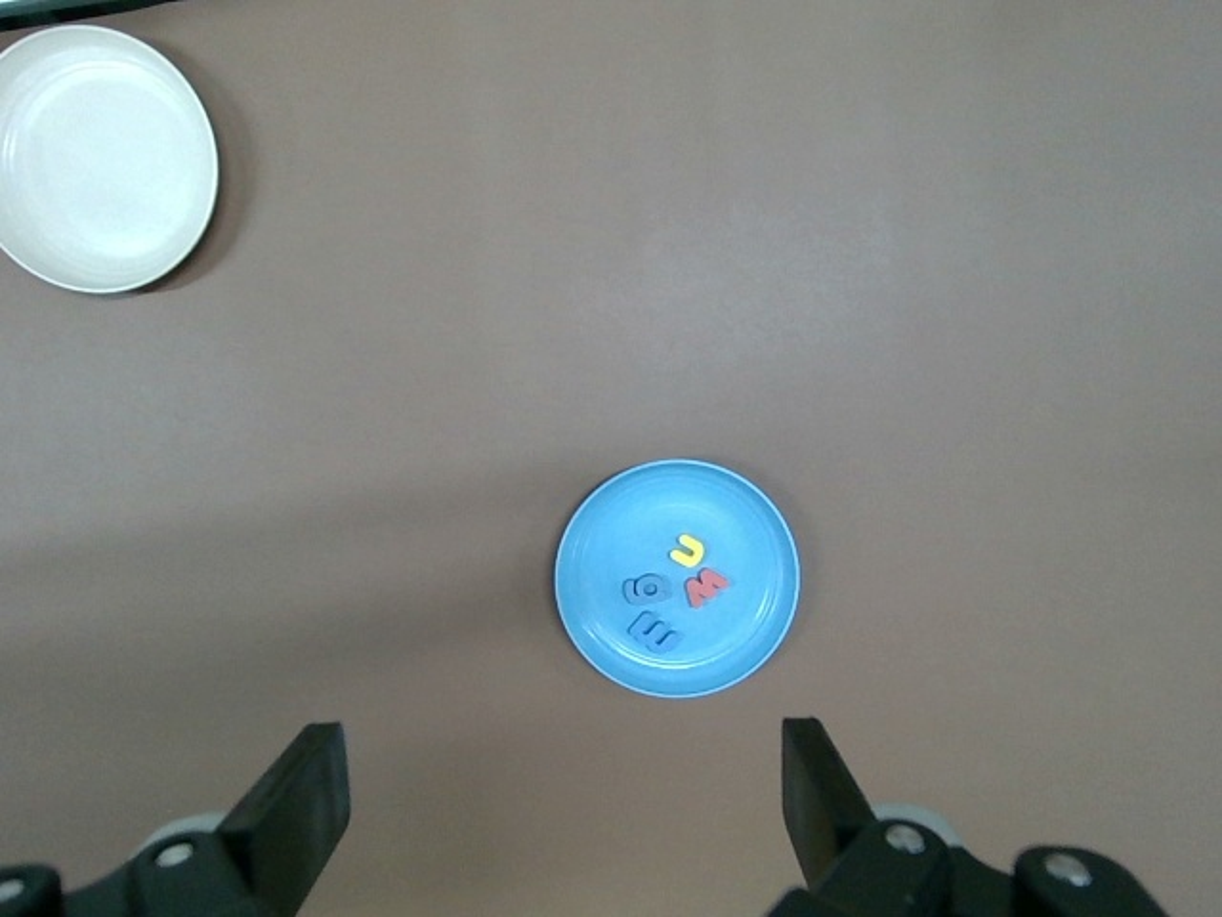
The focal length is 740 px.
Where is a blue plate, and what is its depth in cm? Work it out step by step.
Pixel: (676, 562)
Opposite edges: (556, 578), (799, 578)
Span in the image = 799 - 556 = 243 px
True span ≈ 19.7 cm
Distance = focal length × true span / span in the image = 740 × 19.7 / 243 = 60.0 cm
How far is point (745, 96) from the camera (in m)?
0.576
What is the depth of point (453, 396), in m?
0.607
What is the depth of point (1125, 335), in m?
0.593
